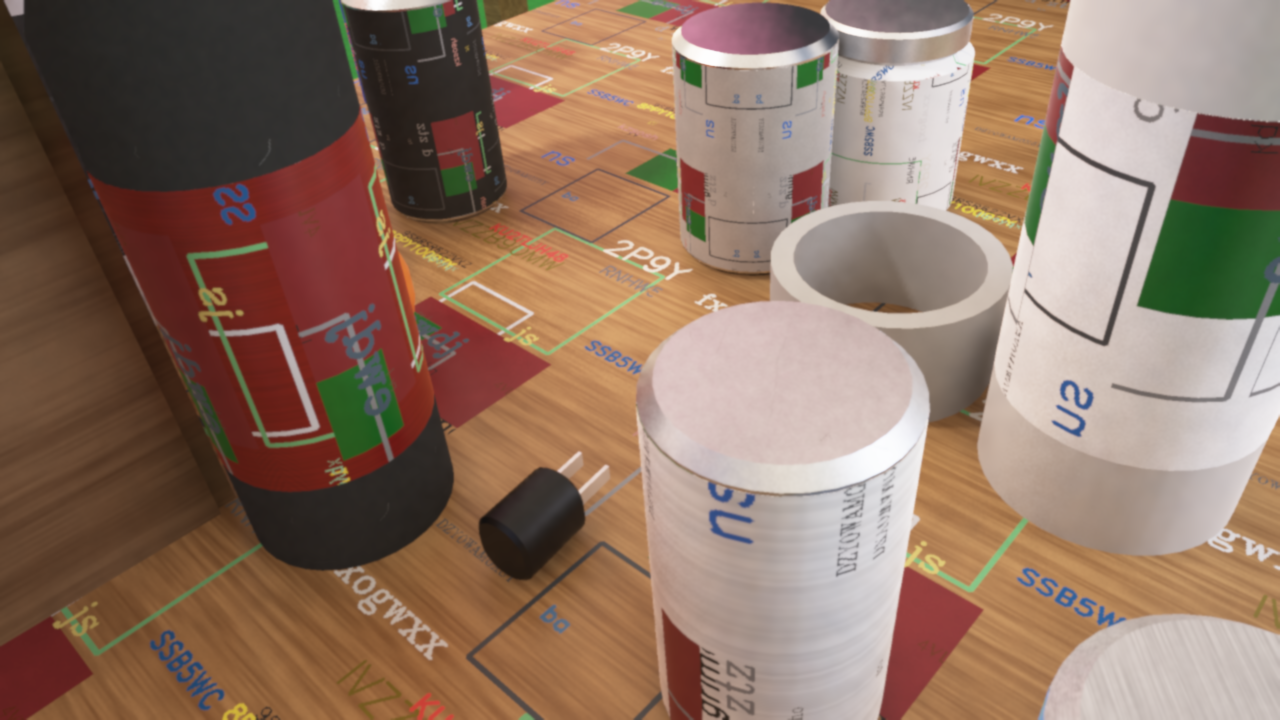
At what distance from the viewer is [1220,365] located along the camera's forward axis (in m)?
0.270

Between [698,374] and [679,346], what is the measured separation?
0.012 meters

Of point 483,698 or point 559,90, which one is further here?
point 559,90

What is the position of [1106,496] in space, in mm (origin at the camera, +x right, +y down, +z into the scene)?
(151, 44, 309)

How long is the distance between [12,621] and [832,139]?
15.38 inches

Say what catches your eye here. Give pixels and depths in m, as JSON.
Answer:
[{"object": "jar", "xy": [899, 99], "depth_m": 0.440}, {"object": "plug", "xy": [537, 518], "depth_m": 0.318}]

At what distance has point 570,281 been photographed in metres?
0.474

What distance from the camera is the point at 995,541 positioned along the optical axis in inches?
12.97

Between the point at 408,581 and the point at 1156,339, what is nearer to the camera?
the point at 1156,339

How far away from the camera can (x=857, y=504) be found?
19.8 cm

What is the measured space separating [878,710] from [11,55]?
300mm

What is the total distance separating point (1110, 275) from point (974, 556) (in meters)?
0.108

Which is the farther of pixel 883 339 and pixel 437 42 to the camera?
pixel 437 42

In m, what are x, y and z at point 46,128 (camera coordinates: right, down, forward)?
(-0.169, -0.066, 0.272)

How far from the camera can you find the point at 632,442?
38.0cm

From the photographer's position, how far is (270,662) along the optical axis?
1.015 feet

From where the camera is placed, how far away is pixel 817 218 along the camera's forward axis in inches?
16.26

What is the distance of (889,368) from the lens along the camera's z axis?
21.6cm
